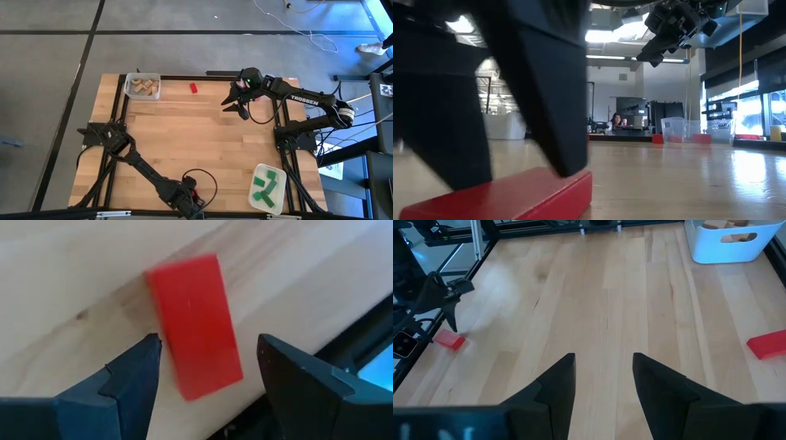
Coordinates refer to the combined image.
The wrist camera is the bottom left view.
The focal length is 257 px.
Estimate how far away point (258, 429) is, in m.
0.142
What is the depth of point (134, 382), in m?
0.067
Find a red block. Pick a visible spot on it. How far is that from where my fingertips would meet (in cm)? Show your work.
Where the fingertips would meet: pixel (204, 347), depth ≈ 11.0 cm
Red block: pixel (194, 335), depth ≈ 11.0 cm
Ahead = object depth − fingertip depth = 11.0 − 11.0 = 0.0 cm
Right of the fingertips ≈ -0.4 cm
Down from the fingertips ≈ -0.5 cm
Distance = √(ahead² + right² + down²) = √(0.0² + (-0.4)² + (-0.5)²) = 0.6 cm
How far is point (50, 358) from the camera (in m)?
0.108
